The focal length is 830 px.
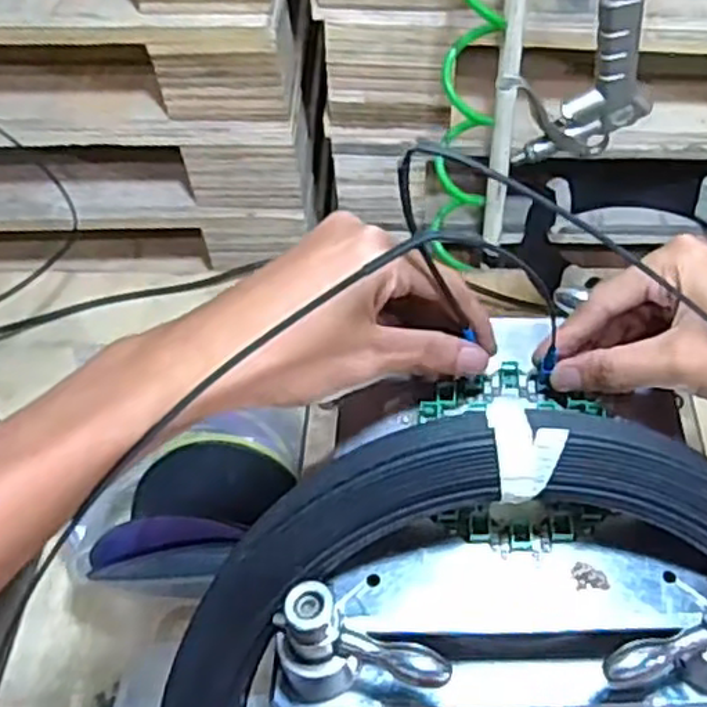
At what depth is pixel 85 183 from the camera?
1.026 meters

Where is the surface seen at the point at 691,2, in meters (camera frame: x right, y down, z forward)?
(0.325, -0.338, 0.748)

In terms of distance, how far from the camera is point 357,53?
78.8 centimetres

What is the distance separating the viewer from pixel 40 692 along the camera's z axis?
0.630 meters

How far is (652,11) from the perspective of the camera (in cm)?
74.8

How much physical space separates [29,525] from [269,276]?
0.433 ft

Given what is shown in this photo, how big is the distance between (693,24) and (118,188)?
0.659 m

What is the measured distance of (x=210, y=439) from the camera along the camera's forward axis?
614mm

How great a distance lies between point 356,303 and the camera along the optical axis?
1.167 ft

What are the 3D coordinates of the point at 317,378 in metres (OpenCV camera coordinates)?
(-0.013, 0.010, 0.362)

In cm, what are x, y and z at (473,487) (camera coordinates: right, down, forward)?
(5.1, 5.4, 33.6)

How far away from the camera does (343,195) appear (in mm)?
911

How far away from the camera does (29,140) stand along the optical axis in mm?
878

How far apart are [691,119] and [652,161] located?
2.53 inches

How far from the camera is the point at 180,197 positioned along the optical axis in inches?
39.11
